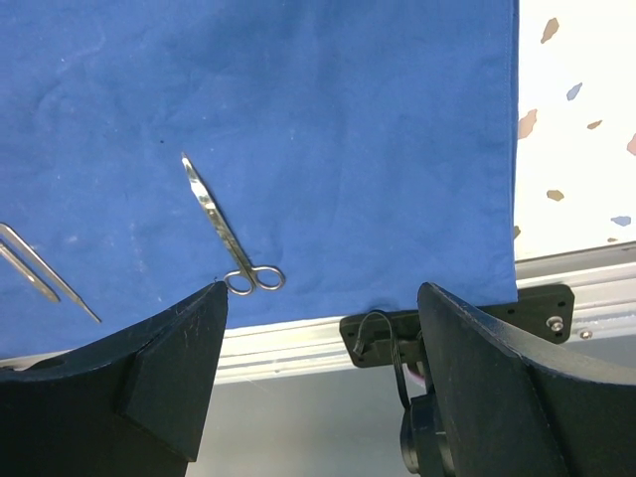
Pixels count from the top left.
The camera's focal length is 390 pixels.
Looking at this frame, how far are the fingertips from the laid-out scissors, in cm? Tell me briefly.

17.4 centimeters in a straight line.

